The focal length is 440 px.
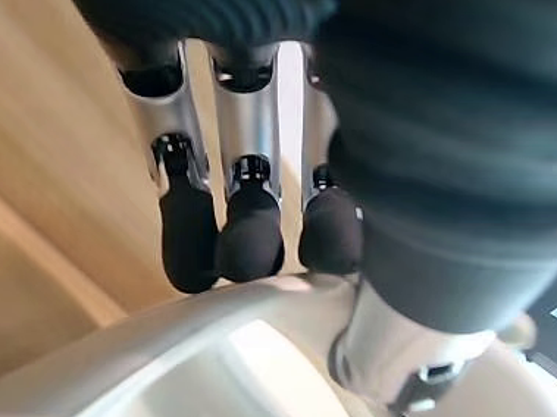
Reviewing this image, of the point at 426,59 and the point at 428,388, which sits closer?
the point at 426,59

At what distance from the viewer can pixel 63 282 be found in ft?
0.342

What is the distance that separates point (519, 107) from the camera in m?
0.045

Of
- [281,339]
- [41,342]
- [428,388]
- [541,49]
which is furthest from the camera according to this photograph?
[281,339]

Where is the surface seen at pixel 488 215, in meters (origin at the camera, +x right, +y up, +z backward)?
(0.024, -0.001, -0.051)

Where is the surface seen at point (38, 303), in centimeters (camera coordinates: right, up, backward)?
(-5.3, -2.1, -9.8)

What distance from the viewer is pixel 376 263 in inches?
2.44

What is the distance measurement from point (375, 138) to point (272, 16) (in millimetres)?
30

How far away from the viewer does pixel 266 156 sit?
0.125 m

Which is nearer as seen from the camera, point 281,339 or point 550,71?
point 550,71

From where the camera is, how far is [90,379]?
2.39 inches

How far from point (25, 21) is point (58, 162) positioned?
0.029m

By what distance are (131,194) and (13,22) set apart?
4.2 centimetres

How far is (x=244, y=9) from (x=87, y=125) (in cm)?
5.8

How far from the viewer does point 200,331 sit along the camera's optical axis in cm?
8.3

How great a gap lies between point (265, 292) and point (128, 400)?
1.30 inches

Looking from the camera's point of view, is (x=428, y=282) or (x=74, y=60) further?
(x=74, y=60)

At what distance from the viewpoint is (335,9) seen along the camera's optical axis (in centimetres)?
5.5

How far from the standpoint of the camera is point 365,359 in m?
0.073

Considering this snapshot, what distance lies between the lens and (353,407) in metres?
0.139

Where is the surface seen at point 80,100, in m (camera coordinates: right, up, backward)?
(-0.045, 0.024, -0.106)

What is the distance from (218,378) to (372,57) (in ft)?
0.333

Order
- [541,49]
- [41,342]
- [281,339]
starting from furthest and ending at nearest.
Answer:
[281,339] > [41,342] > [541,49]
